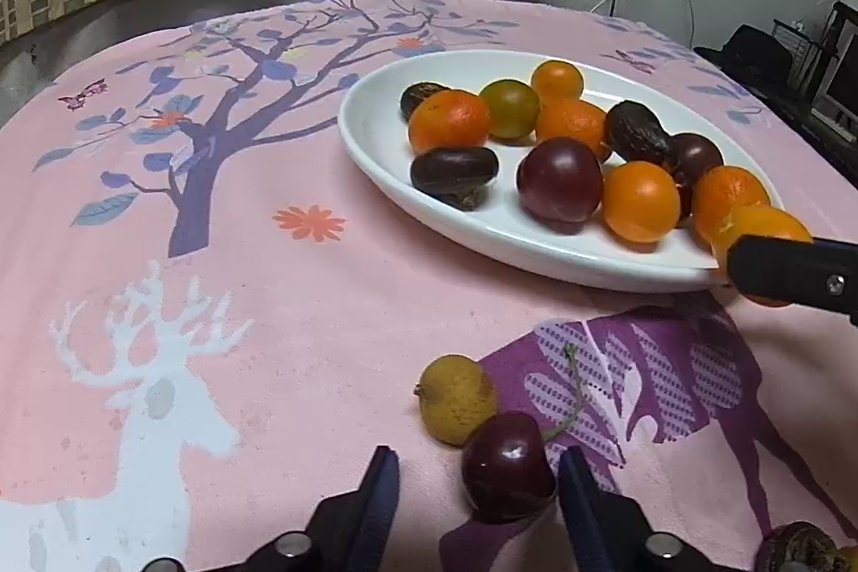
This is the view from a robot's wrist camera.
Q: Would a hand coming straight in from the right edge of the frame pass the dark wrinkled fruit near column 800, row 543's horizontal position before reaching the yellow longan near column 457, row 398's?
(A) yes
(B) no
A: (A) yes
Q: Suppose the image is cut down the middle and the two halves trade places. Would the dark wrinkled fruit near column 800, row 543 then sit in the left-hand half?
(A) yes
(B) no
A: (A) yes
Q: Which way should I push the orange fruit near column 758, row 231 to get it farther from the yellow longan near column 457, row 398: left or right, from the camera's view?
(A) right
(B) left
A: (A) right
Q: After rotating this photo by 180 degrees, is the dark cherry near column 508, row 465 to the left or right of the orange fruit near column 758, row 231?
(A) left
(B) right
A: (B) right
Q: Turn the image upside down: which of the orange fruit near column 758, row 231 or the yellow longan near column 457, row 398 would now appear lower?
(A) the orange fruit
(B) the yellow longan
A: (A) the orange fruit
